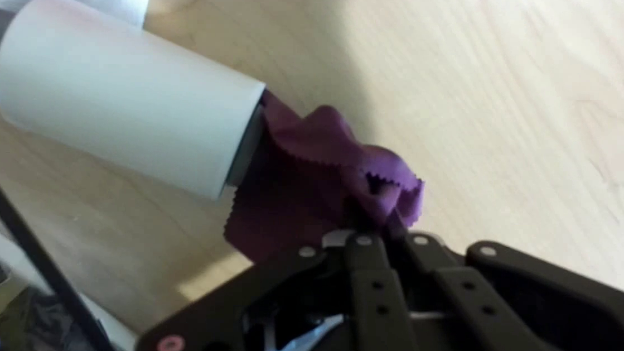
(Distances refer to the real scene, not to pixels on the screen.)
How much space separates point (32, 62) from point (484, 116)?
0.226 metres

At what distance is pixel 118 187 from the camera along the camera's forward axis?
257 millimetres

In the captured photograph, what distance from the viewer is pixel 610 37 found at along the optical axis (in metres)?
0.220

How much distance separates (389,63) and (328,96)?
1.46 inches

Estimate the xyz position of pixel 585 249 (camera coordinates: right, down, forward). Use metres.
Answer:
(0.178, 0.048, 0.271)

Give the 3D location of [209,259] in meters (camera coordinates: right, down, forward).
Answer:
(-0.070, 0.058, 0.278)

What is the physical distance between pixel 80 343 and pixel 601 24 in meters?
0.348

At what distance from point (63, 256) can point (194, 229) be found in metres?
0.097

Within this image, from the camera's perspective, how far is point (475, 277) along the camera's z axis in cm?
10.2

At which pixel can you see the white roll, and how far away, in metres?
(128, 95), 0.171 metres

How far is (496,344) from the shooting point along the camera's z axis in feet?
0.254

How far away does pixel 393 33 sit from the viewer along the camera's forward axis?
22.0 centimetres

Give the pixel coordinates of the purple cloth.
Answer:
(323, 134)

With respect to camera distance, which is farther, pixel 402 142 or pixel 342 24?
pixel 402 142

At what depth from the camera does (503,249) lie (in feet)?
0.403

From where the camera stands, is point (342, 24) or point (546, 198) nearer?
point (342, 24)

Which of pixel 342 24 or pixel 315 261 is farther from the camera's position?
pixel 342 24

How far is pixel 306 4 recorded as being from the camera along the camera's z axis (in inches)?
8.46

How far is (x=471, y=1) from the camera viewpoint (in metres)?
0.214
